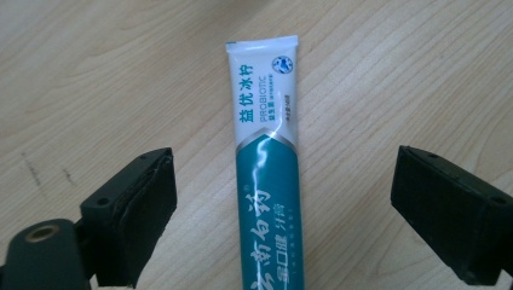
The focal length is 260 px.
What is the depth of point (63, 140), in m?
0.187
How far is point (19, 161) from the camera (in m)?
0.189
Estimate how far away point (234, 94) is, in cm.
15.9
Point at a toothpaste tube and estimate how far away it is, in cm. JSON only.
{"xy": [263, 58], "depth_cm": 16.3}
